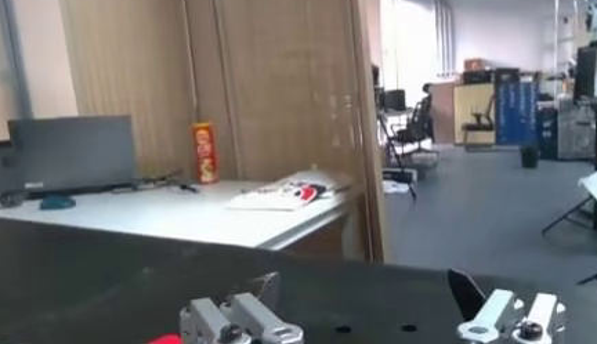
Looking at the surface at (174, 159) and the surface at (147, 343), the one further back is the surface at (174, 159).
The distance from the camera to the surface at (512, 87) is 6.33 meters.
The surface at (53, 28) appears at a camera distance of 3.31 meters.
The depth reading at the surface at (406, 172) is 5.19 meters.
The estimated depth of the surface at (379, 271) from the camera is 0.66 meters.
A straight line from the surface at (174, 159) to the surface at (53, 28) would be 1.91 meters long.
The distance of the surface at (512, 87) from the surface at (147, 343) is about 6.80 meters.
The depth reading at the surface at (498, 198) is 4.13 meters.
